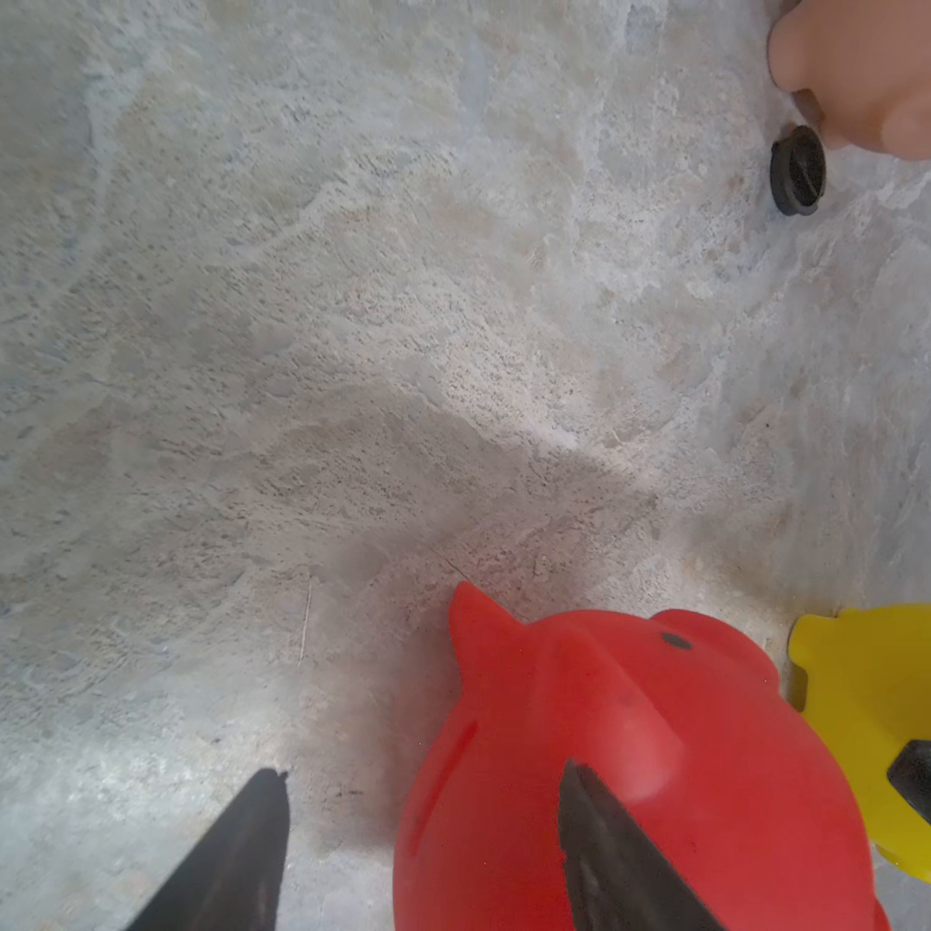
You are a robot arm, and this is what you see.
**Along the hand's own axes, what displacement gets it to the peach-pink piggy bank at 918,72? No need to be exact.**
Right by 18 centimetres; up by 13 centimetres; forward by 17 centimetres

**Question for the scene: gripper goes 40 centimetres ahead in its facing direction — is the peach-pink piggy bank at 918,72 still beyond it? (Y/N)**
N

